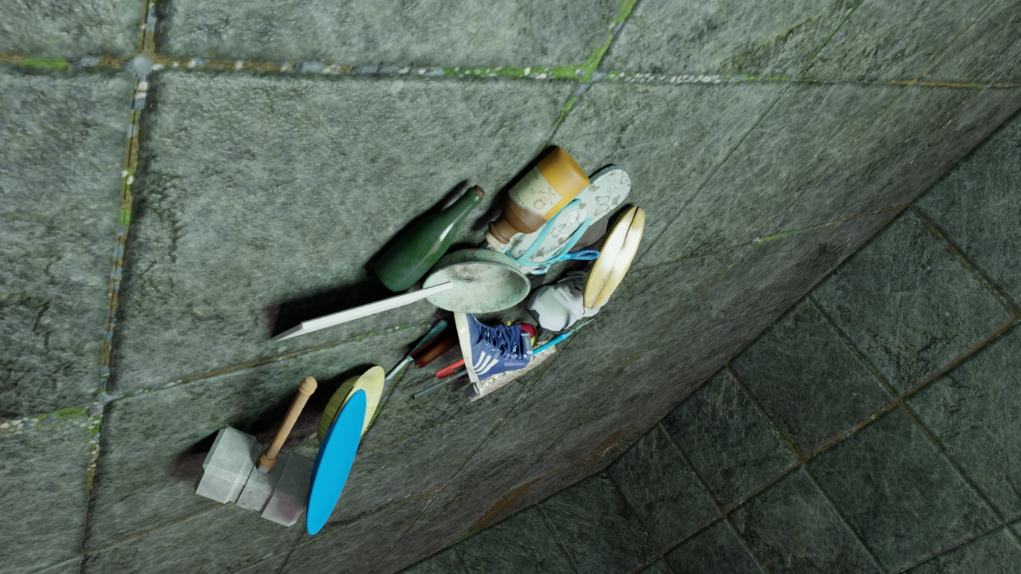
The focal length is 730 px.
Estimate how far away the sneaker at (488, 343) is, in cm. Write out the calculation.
Opposite edges: (459, 347), (532, 347)
Physical span across the view: about 12.3 cm
Span in pixels = 532 - 459 = 73 px
Distance = focal length * physical span / span in pixels = 730 * 12.3 / 73 = 123.0 cm
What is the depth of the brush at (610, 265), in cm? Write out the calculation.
Opposite edges: (640, 208), (587, 311)
Physical span across the view: about 20.0 cm
Span in pixels = sqrt((640 - 587)^2 + (311 - 208)^2) = 116 px
Distance = focal length * physical span / span in pixels = 730 * 20.0 / 116 = 125.9 cm
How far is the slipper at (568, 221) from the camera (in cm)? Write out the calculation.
Opposite edges: (495, 251), (628, 175)
Physical span across the view: about 23.0 cm
Span in pixels = sqrt((628 - 495)^2 + (251 - 175)^2) = 153 px
Distance = focal length * physical span / span in pixels = 730 * 23.0 / 153 = 109.7 cm
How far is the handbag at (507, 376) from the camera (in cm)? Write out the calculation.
Opposite edges: (466, 394), (556, 351)
Physical span across the view: about 19.9 cm
Span in pixels = sqrt((556 - 466)^2 + (394 - 351)^2) = 100 px
Distance = focal length * physical span / span in pixels = 730 * 19.9 / 100 = 145.3 cm
